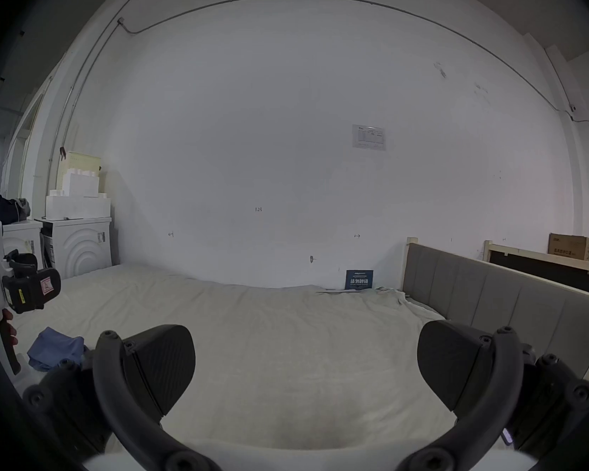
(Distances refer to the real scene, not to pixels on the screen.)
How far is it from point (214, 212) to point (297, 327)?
0.86m

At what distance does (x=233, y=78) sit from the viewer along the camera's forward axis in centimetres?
110.8

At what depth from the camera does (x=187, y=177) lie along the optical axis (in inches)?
47.32

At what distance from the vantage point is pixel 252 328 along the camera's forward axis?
0.70m

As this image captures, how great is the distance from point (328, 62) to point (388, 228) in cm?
125.7

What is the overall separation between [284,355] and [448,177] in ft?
4.86

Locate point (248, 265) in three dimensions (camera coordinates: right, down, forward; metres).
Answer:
(-0.290, 0.191, 1.235)

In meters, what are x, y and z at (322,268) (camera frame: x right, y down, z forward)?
(0.173, 0.205, 1.218)

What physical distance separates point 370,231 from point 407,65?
1392 millimetres

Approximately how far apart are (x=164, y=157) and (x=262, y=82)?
2.871 feet

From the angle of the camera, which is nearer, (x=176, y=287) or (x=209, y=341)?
(x=209, y=341)

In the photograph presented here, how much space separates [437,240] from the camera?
1165 mm

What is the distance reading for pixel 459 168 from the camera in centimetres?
109.9

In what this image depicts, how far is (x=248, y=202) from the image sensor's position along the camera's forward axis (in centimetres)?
120.0

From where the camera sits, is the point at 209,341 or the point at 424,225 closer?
the point at 209,341

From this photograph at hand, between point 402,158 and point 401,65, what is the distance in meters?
0.84

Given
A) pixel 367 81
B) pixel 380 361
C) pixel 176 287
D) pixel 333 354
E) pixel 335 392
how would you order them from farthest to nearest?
1. pixel 367 81
2. pixel 176 287
3. pixel 333 354
4. pixel 380 361
5. pixel 335 392

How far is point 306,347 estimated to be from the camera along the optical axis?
1.959ft

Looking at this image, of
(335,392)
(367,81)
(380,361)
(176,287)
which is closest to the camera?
(335,392)

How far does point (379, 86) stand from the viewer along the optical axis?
107.2 centimetres

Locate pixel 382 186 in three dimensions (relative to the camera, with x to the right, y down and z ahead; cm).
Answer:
(55.1, -30.4, 115.3)

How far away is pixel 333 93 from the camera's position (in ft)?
3.60

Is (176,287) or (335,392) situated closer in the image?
(335,392)
